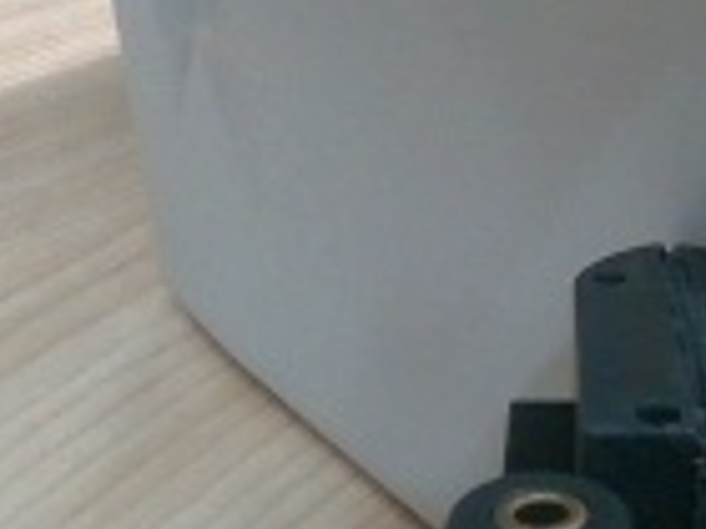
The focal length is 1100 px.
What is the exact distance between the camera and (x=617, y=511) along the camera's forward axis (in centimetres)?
7.0

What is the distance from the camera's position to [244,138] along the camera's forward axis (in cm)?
17.1

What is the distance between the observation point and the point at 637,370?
82 mm

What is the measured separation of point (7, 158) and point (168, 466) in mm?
88

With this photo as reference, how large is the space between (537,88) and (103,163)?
0.149 meters

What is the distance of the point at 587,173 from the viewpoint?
0.107 metres

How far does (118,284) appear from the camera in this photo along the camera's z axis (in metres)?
0.214

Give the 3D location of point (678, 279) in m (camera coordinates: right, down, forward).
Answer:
(0.029, 0.001, 0.095)

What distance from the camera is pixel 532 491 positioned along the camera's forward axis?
2.91 inches

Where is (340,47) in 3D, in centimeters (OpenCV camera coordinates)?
(-0.1, -2.6, 13.6)

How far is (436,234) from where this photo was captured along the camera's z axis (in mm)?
140

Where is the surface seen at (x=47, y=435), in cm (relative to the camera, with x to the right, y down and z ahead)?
(-4.8, 2.8, 18.8)

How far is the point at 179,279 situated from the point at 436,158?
84 millimetres

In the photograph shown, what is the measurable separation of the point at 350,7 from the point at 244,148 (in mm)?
46

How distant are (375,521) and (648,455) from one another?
10.6 cm

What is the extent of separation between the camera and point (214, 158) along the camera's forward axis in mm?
179

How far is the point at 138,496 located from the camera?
0.587 ft

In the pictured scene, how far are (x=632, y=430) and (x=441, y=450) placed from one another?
0.092 meters
